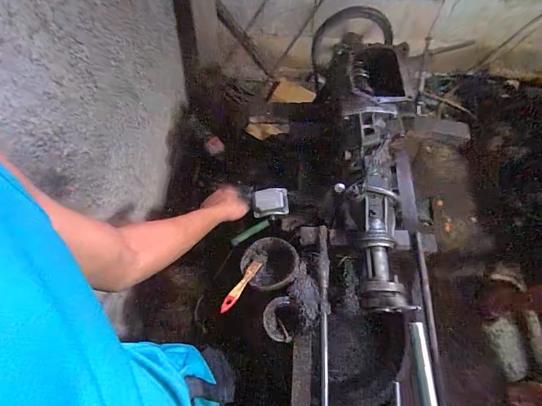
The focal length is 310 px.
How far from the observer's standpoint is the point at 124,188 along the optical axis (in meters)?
1.102

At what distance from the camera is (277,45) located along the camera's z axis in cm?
151.0

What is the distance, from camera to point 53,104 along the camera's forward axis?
0.769 m

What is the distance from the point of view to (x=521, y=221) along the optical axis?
129.4cm

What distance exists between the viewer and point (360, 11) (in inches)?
32.95

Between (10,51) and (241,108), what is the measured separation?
1.026 metres

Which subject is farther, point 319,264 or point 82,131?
point 82,131

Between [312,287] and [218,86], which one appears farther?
[218,86]

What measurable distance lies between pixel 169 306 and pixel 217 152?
96.2 centimetres

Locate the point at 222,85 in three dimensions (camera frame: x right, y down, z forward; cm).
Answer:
(-23.4, -57.0, 150.1)

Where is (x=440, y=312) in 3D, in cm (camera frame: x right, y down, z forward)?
(75.6, 48.8, 137.5)

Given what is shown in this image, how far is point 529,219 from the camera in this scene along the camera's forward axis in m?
1.275

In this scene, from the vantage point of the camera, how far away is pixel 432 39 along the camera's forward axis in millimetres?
1443

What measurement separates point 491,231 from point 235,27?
5.100 ft

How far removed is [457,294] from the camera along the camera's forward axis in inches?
52.95

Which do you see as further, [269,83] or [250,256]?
[269,83]

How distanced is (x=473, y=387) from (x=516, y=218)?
71.3 centimetres

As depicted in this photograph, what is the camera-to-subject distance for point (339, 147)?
74.2 centimetres

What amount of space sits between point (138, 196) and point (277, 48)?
3.221 feet

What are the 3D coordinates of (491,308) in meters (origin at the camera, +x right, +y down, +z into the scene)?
(0.913, 0.438, 1.275)

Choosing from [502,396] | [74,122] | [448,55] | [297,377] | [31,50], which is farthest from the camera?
[448,55]

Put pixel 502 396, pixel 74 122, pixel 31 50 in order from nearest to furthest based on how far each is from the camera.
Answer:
pixel 31 50 < pixel 74 122 < pixel 502 396

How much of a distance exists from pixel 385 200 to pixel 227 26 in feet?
4.503
